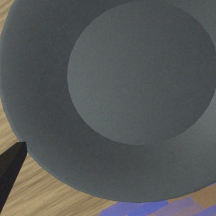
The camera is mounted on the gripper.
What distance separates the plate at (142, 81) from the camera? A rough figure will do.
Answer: 20cm.
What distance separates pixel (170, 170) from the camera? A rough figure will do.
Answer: 22cm.
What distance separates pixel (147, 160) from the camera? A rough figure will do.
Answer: 22cm.
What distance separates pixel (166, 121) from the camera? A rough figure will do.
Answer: 21cm.
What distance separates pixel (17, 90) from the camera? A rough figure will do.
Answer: 18cm.
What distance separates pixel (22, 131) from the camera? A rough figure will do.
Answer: 19cm.
